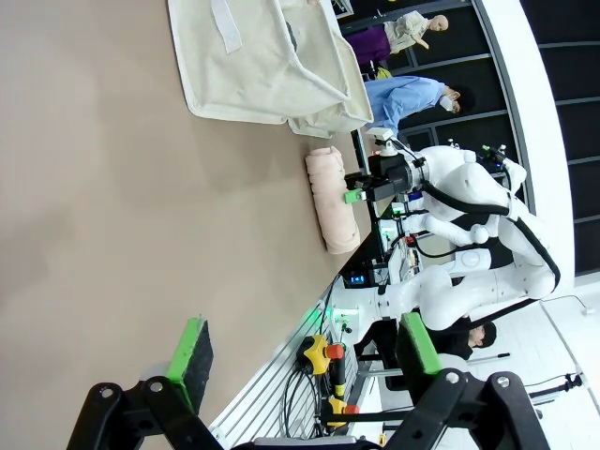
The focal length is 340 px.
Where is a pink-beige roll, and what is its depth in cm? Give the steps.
Position in the image: (333, 212)
Edge pixels: (320, 148), (344, 253)
Apparent span = √((344 - 320)² + (253 - 148)²) = 108 px
True span ≈ 21.5 cm
Distance = focal length × true span / apparent span = 340 × 21.5 / 108 = 67.7 cm
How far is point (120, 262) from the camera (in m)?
0.25
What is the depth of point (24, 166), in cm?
17.7
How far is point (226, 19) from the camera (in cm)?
31.4
